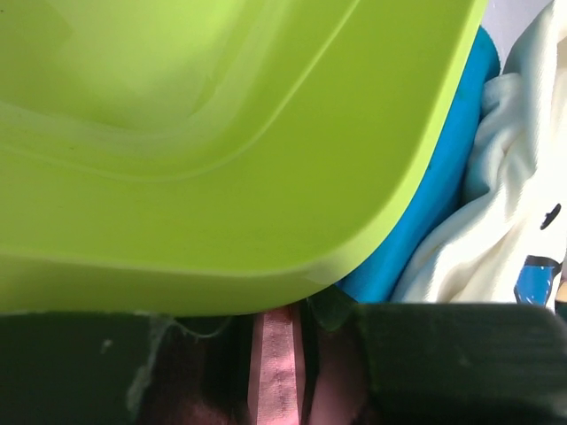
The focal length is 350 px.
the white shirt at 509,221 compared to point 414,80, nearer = point 414,80
